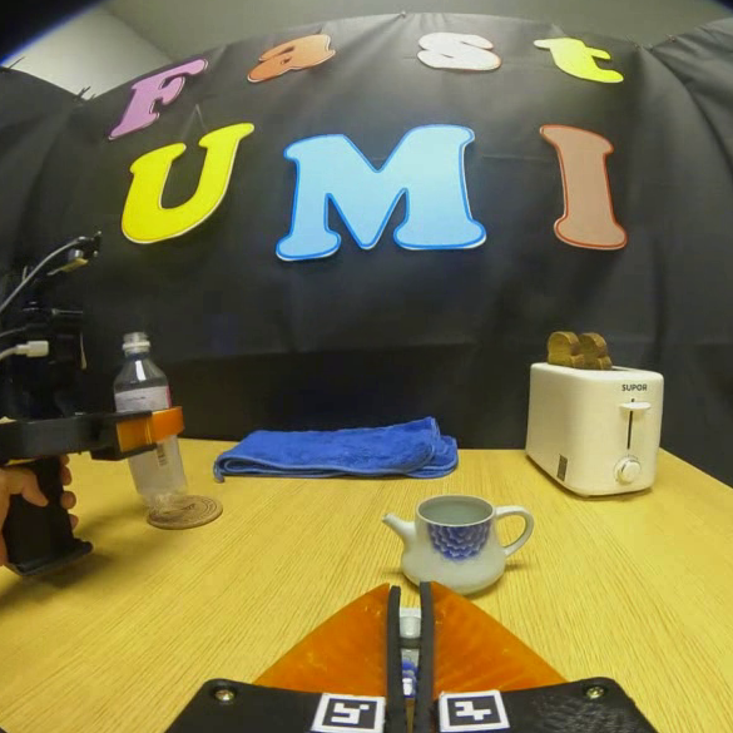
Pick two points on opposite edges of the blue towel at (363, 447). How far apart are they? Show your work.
Real span ≈ 34.9 cm
Edge pixels: (226, 450), (456, 446)
Span in the image = sqrt((456 - 226)^2 + (450 - 446)^2) = 230 px
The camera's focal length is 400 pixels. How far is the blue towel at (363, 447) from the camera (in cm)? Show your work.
Distance from the camera = focal length * real span / span in the image = 400 * 34.9 / 230 = 60.7 cm
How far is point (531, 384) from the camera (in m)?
0.58
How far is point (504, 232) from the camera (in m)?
0.59
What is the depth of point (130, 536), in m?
0.33
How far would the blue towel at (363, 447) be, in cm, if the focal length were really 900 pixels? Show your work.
Distance from the camera = focal length * real span / span in the image = 900 * 34.9 / 230 = 136.6 cm
